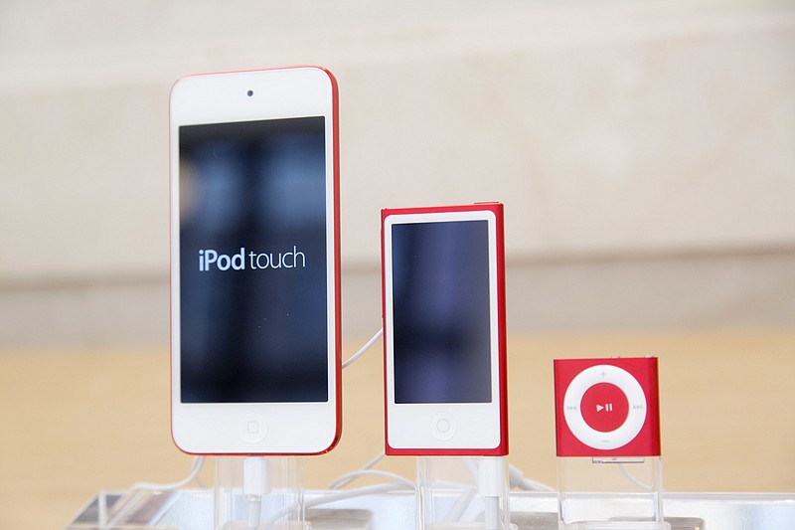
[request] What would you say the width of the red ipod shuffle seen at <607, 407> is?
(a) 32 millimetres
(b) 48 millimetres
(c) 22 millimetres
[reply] (a)
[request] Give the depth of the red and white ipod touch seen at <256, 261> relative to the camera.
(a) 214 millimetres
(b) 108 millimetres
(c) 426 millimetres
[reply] (c)
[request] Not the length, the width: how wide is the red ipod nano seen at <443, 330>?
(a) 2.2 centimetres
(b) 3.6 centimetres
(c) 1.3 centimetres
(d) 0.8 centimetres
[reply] (b)
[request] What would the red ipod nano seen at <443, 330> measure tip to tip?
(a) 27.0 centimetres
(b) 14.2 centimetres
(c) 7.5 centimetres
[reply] (c)
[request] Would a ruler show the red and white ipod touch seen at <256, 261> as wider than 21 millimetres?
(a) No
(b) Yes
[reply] (b)
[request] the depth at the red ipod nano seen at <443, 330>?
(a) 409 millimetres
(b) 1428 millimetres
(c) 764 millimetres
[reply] (a)
